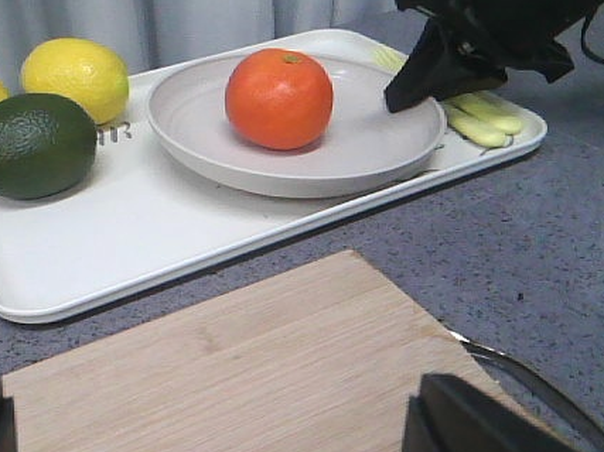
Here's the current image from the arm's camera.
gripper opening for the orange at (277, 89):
3 inches
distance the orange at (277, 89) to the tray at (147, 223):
5 inches
